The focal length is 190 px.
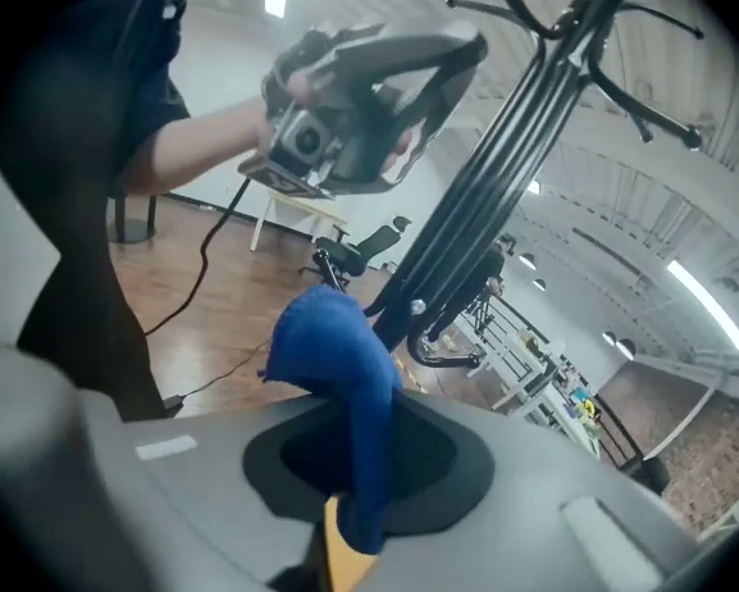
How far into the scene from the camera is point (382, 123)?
10.3 cm

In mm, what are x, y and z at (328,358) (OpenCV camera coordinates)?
(-19, 28, 84)

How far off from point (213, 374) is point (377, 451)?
139.5 centimetres

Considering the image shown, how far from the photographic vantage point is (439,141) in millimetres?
2925

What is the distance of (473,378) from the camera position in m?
2.385

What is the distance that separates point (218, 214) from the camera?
8.232ft

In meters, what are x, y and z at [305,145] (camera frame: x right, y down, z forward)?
(-0.042, -0.098, 0.103)

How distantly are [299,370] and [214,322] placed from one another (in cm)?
164.5

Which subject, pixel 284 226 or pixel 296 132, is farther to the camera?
pixel 284 226

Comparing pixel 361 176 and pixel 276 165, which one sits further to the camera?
pixel 361 176

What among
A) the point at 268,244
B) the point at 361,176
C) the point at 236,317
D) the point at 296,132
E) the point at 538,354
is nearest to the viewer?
the point at 296,132

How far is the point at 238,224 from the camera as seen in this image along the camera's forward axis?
2.558 meters

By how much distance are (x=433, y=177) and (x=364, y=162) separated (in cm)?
407.0

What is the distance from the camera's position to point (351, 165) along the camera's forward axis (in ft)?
0.401

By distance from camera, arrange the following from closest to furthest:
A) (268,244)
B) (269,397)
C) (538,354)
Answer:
1. (269,397)
2. (538,354)
3. (268,244)

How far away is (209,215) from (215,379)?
8.843 ft

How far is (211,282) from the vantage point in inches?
59.30

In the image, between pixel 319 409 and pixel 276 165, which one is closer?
pixel 319 409

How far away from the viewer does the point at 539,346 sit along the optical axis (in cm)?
195.9

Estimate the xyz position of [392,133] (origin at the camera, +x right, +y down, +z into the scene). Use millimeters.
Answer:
(15, -109, 106)

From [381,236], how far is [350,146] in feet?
7.067

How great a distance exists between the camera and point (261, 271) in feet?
6.617

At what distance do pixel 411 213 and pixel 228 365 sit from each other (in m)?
3.741
